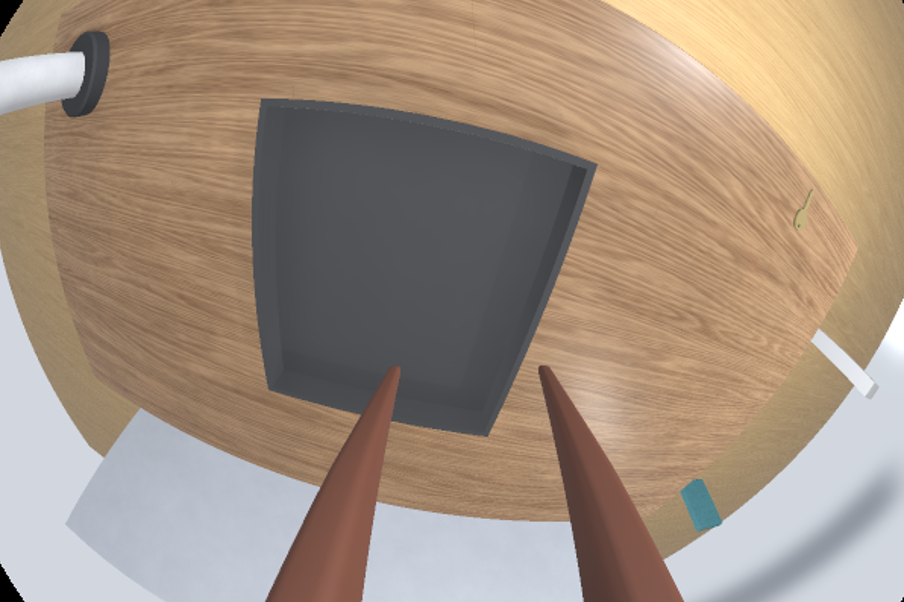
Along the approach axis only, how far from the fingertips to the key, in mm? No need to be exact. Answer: 98
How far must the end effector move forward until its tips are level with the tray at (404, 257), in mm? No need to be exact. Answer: 98
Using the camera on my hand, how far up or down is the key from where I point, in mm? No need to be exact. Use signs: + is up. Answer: 78
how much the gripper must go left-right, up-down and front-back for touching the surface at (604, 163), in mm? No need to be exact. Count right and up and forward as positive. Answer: [89, 83, 100]
